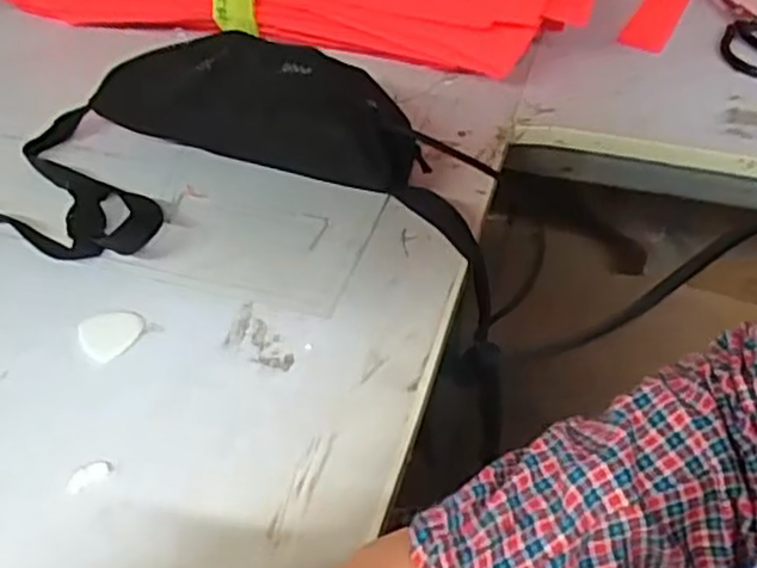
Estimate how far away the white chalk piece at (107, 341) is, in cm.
52.5
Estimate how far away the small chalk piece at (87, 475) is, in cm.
44.7
